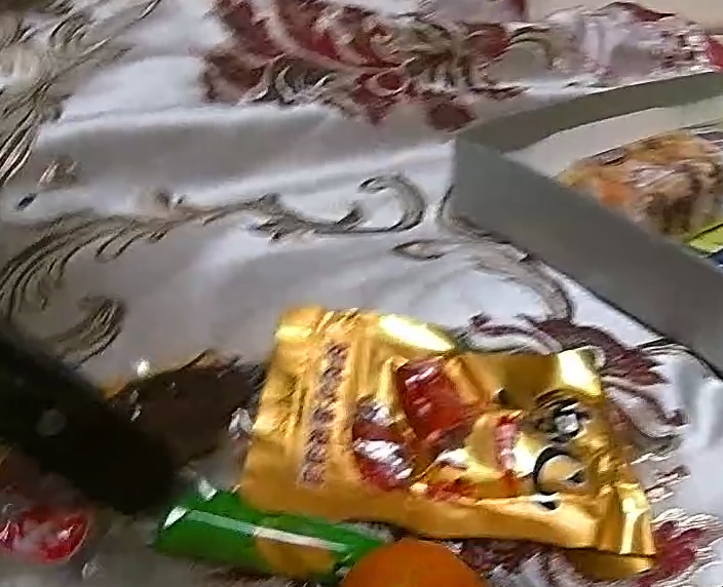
Seen from the camera, of the spot at (713, 315) and the spot at (484, 393) the further one is the spot at (713, 315).
The vector from the spot at (76, 302) to the spot at (41, 119) has a length of 9.9 centimeters.
Subtracting the depth of the spot at (356, 412) from that of the spot at (41, 119) gives 10.3 centimeters.
